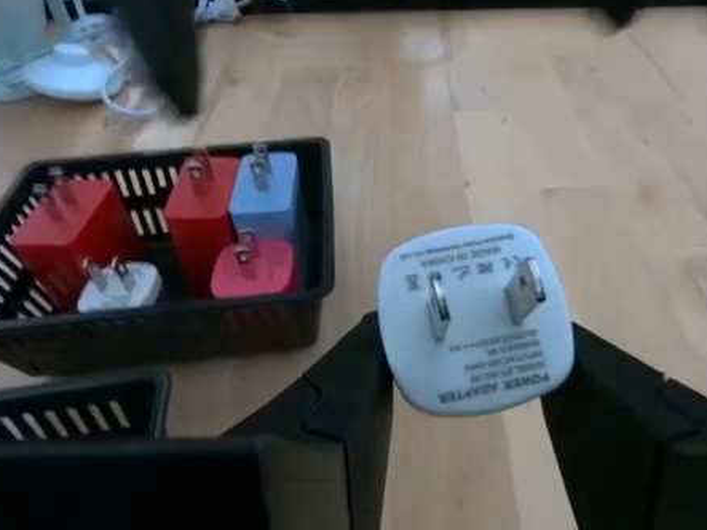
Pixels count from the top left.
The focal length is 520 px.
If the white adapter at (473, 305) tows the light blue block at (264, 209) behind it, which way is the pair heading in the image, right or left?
Right.
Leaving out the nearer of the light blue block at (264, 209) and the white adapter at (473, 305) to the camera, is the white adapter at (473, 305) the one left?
No.
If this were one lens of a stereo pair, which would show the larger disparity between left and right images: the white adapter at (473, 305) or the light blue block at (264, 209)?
The white adapter.
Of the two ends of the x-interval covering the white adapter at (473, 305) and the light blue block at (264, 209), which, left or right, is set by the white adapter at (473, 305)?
Right.
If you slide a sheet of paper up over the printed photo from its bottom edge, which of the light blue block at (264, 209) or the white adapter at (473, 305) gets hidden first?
The white adapter.
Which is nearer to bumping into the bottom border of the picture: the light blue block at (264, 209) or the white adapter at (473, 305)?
The white adapter.
